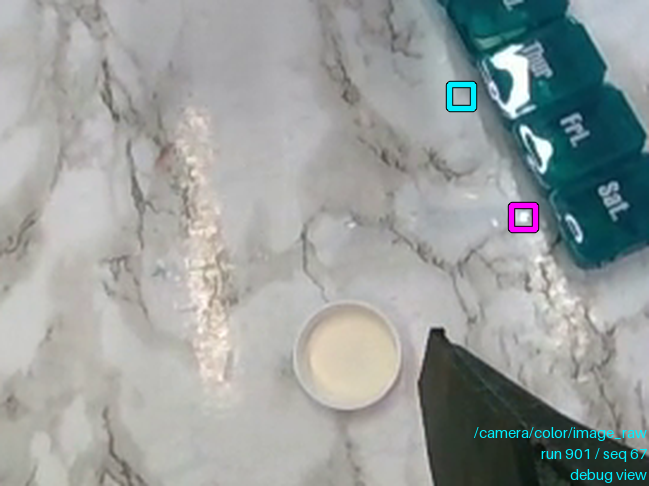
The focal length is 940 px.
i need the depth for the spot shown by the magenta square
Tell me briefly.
Approximately 35.6 centimetres.

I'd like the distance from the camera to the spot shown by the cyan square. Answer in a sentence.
That's 37.1 centimetres.

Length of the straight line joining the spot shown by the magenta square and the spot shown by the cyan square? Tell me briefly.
Roughly 5.4 centimetres.

